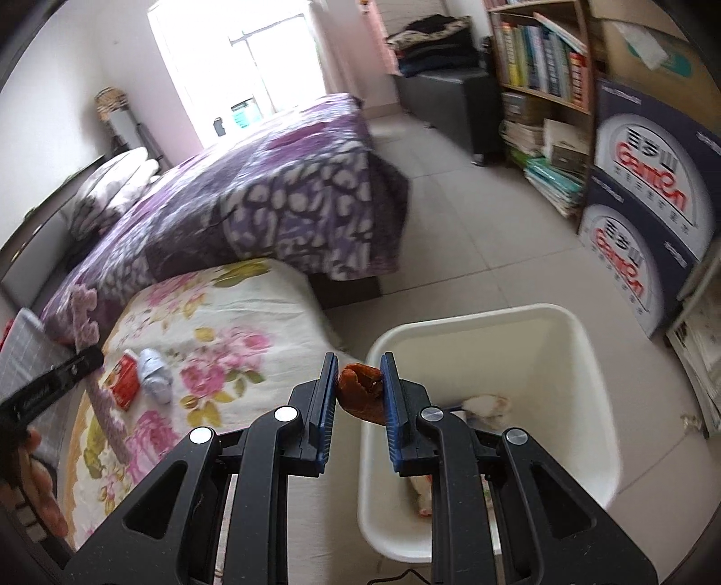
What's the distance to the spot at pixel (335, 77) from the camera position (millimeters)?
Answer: 1692
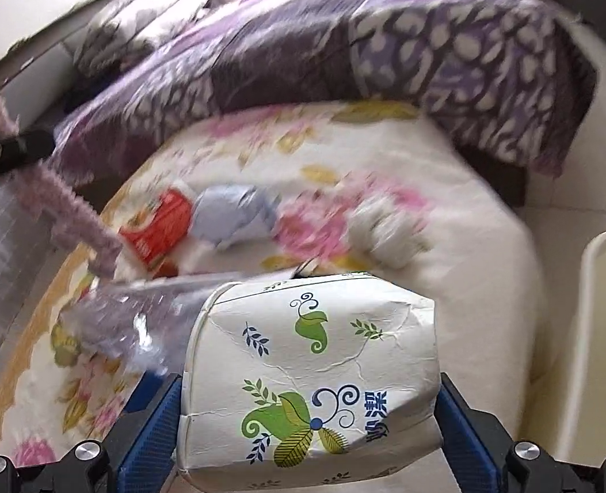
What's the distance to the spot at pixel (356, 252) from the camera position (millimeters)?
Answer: 274
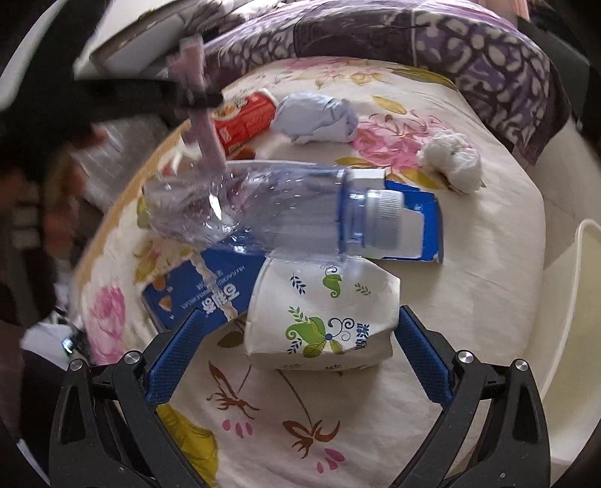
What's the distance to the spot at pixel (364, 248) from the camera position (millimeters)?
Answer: 118
